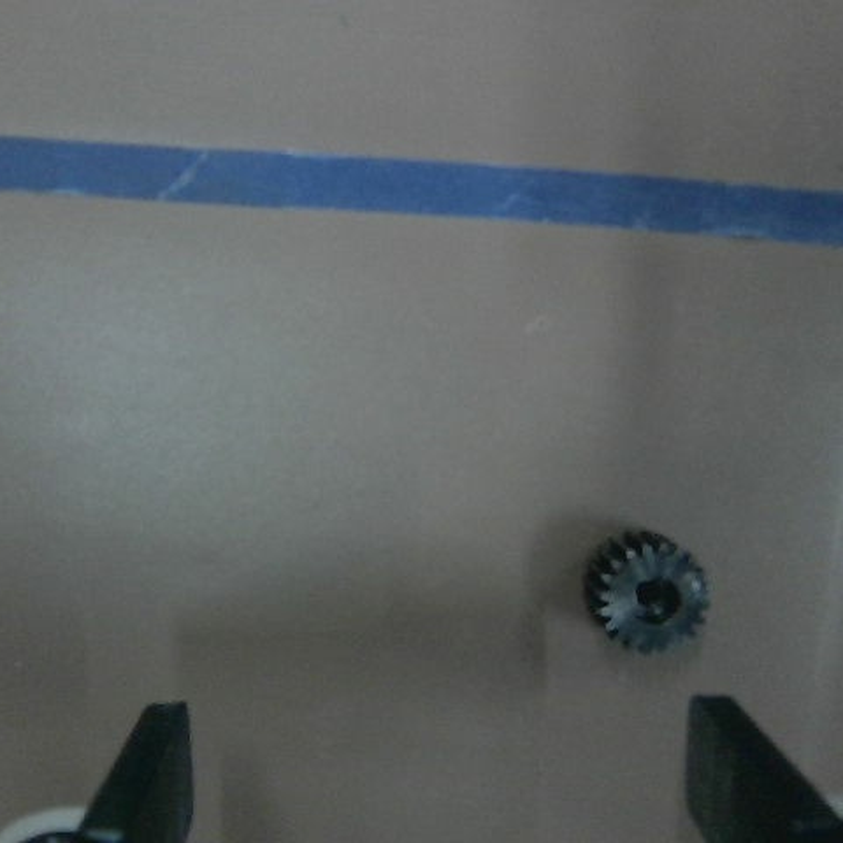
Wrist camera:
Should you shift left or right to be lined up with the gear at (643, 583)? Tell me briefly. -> The gear at (643, 583)? right.
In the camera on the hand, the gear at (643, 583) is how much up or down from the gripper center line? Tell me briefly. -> That's 2.7 cm up, gripper frame.
